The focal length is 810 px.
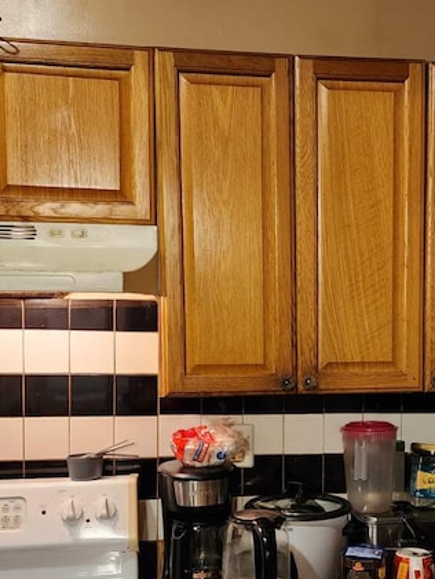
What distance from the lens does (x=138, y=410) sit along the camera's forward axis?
2.15 m

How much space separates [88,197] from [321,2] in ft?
2.89

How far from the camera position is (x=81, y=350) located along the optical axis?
7.04 ft

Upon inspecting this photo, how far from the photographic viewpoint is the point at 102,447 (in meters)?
2.14

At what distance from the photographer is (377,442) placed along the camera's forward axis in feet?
6.62

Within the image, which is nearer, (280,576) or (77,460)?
(280,576)

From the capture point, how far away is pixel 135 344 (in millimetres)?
2163

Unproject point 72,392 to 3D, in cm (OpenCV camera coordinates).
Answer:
(-37, 27, 214)

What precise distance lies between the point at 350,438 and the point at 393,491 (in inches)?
7.4

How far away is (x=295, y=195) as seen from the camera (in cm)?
190

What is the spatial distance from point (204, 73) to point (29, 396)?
914 millimetres

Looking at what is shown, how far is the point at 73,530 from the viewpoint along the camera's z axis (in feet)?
6.47

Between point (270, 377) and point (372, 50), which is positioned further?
point (372, 50)

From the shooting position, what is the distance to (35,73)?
1.85m

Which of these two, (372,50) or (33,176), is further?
(372,50)

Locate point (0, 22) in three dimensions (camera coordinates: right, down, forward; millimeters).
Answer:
(-532, -658, 2176)

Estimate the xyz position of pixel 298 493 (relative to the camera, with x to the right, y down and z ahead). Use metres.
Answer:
(0.20, 0.51, 2.00)

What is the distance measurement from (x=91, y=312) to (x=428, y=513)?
1.00 meters

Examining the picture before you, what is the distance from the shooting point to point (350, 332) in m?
1.90

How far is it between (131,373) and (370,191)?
78cm

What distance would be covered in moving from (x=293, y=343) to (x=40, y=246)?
23.8 inches
